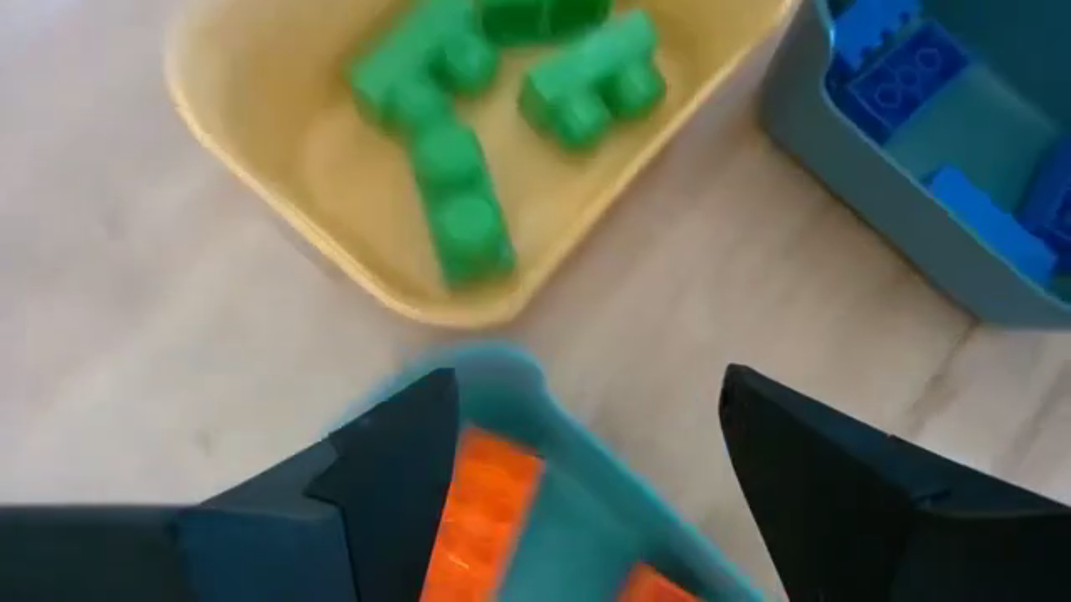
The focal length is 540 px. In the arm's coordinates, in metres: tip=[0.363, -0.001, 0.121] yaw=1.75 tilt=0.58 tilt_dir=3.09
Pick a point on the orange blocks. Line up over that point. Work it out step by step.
Orange blocks: pixel (484, 500)
Going straight down, the gripper lands at: (523, 412)
Error right in the picture ≈ -0.016 m
Error up in the picture ≈ -0.033 m
Picture right, in the arm's axes = (cos(yaw), sin(yaw)) = (cos(1.75), sin(1.75)) = (-0.178, 0.984)
Picture up, in the arm's axes = (-sin(yaw), cos(yaw)) = (-0.984, -0.178)
Move = error right × picture right + error up × picture up = -0.016 × (-0.178, 0.984) + (-0.033) × (-0.984, -0.178) = (0.035, -0.010) m
Target = tip + move = (0.363, -0.001) + (0.035, -0.010) = (0.398, -0.011) m
Distance to move = √(0.035² + (-0.010)²) = 0.036 m
Lined up before the move (within 0.02 m)? 0.036 ≥ 0.02, so no
